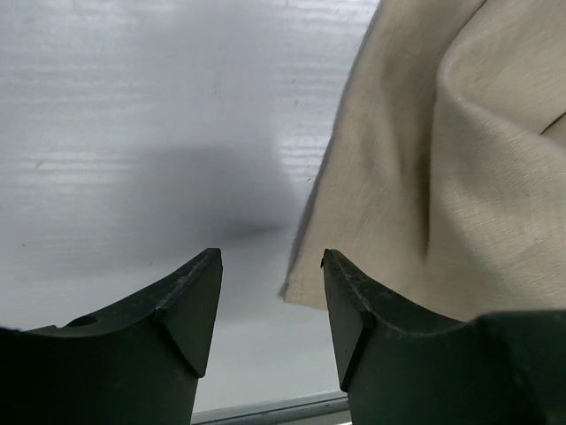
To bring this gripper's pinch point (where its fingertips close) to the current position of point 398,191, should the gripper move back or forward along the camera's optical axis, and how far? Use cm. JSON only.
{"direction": "forward", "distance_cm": 2.4}

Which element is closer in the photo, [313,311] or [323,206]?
[323,206]

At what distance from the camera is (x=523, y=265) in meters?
0.13

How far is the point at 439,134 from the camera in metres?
0.14

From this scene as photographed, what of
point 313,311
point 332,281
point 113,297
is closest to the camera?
point 332,281

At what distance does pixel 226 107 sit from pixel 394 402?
0.383 ft

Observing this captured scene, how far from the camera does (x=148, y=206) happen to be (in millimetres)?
149

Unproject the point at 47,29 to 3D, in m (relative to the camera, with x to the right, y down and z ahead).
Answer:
(-0.079, -0.062, 0.113)

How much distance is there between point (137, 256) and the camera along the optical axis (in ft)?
0.52

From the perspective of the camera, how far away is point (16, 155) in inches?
5.04

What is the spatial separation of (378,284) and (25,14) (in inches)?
5.50

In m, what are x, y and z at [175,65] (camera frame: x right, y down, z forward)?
(-0.041, -0.056, 0.127)

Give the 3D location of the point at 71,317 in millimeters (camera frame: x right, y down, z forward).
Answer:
(-103, 48, 164)

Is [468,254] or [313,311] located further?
[313,311]

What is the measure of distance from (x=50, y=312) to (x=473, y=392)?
0.18 m

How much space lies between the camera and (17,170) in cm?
13.0

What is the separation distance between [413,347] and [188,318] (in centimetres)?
6.8

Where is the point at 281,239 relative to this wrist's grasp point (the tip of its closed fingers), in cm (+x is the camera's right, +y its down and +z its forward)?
(0.4, -0.5, 2.2)

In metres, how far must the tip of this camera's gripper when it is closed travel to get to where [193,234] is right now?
0.04

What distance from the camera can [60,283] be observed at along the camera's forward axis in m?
0.15

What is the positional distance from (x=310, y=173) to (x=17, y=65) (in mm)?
116

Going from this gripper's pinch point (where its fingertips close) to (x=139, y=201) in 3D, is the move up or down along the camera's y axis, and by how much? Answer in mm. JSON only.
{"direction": "up", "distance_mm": 23}

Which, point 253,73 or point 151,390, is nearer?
point 151,390

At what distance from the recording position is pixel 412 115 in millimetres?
157

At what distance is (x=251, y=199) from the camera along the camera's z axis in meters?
0.16

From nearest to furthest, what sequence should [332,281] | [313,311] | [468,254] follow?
[332,281] < [468,254] < [313,311]

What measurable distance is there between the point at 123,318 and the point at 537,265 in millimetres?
139
